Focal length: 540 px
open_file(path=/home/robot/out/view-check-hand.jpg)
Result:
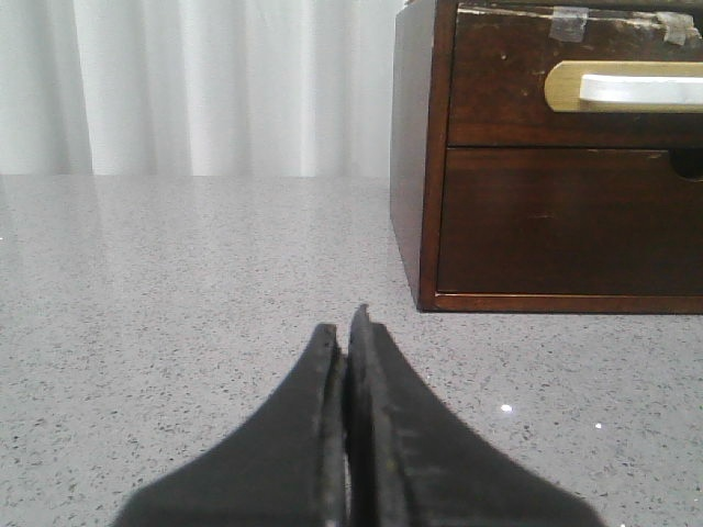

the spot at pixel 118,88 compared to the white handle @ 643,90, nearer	white handle @ 643,90
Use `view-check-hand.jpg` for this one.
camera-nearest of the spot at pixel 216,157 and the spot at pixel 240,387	spot at pixel 240,387
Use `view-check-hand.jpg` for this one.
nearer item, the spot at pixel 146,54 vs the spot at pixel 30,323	spot at pixel 30,323
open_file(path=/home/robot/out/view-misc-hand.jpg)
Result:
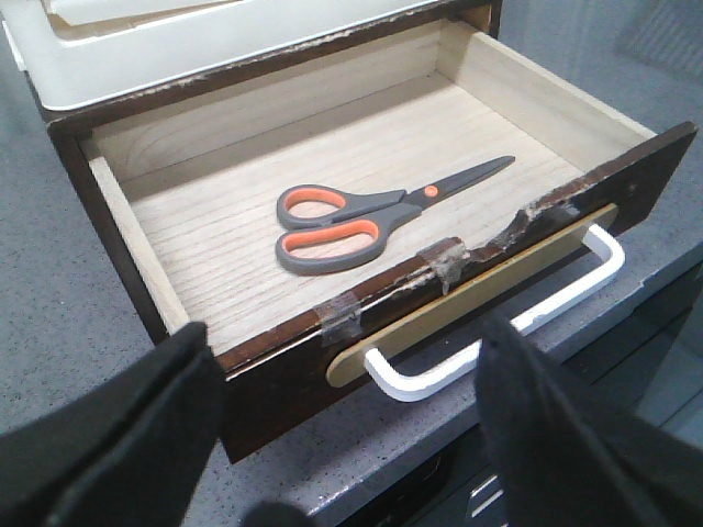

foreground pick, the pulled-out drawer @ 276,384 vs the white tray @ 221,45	pulled-out drawer
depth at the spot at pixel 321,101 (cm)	44.5
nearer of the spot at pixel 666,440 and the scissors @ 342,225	spot at pixel 666,440
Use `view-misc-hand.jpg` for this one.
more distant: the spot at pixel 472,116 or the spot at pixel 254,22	spot at pixel 472,116
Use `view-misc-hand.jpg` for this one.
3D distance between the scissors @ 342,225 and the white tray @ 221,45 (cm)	13.6
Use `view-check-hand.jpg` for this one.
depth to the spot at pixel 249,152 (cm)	79.6
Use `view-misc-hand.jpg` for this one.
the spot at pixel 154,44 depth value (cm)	31.5
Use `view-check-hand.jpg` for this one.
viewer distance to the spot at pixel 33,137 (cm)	78.3
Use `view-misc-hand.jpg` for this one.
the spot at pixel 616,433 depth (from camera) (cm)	7.4
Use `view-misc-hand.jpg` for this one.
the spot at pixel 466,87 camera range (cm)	47.0
